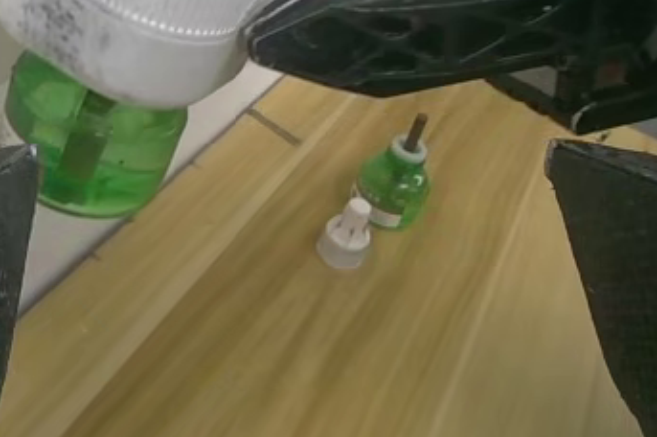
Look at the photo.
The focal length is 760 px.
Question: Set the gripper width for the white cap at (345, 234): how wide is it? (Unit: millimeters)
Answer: ~26 millimeters.

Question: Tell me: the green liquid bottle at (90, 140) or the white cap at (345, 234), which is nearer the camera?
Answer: The green liquid bottle.

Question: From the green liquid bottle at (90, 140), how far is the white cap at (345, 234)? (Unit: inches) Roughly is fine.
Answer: ~12 inches.

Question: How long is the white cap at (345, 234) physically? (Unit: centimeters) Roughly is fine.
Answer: ~4 centimeters.

